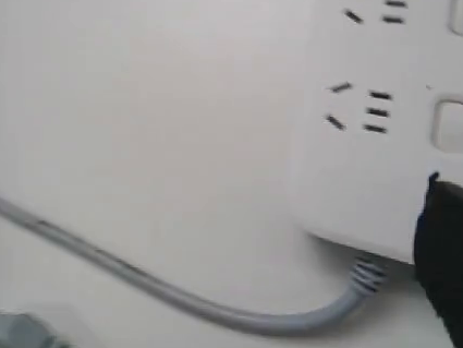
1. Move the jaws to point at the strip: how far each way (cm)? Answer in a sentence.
8.0 cm to the right and 1.6 cm up should do it.
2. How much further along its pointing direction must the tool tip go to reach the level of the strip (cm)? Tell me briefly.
9.3 cm forward.
